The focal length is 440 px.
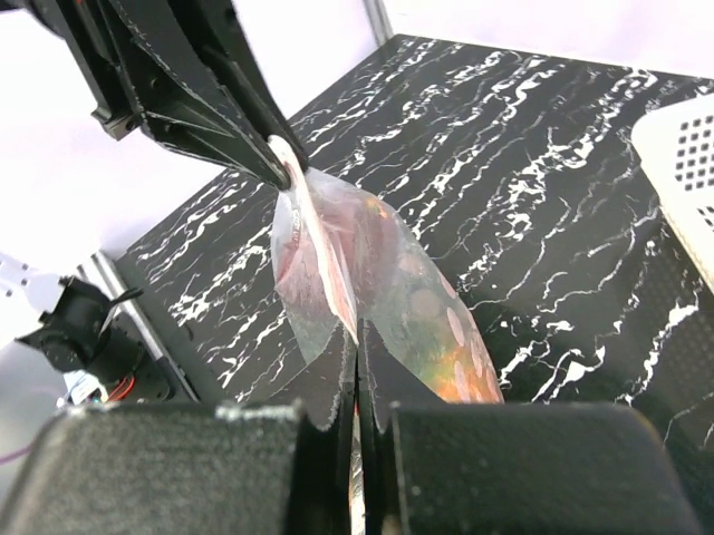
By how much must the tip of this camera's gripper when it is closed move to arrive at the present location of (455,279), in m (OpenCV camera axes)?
(0.109, -0.011, 0.349)

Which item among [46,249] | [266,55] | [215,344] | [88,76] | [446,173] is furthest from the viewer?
[266,55]

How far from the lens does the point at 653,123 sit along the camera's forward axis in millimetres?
404

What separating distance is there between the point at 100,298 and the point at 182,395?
0.15 meters

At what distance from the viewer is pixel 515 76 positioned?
696 millimetres

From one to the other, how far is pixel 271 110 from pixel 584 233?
15.41 inches

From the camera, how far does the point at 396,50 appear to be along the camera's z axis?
34.60 inches

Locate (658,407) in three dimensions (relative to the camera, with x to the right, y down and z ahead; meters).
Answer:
(0.245, 0.112, 0.356)

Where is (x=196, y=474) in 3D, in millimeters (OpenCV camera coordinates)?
(-12, 14, 31)

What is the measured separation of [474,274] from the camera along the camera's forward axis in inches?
19.47

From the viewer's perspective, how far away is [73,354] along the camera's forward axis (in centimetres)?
48.1

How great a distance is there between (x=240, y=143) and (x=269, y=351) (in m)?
0.35

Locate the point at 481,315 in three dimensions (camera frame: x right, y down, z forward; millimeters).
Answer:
(126, 46, 460)

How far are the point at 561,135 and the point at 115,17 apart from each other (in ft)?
1.82

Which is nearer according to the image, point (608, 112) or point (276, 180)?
point (276, 180)

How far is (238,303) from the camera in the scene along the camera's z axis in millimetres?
589

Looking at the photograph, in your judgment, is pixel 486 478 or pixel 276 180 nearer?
pixel 486 478

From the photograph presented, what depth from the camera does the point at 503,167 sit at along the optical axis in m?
0.58

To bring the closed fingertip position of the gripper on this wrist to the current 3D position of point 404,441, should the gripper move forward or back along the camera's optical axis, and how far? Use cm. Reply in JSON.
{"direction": "back", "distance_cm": 11.5}

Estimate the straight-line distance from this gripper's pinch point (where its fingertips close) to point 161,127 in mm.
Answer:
165

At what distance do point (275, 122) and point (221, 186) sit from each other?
1.979 ft

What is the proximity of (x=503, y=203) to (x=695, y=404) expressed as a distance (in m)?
0.29

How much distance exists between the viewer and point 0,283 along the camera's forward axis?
0.42 meters

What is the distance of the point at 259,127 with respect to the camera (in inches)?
8.89

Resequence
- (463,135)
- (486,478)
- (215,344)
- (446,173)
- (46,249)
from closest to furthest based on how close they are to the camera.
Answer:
(486,478) → (215,344) → (446,173) → (463,135) → (46,249)

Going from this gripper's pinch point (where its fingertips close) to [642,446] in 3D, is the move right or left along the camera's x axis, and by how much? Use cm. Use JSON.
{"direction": "right", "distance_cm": 2.3}

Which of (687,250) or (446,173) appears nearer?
(687,250)
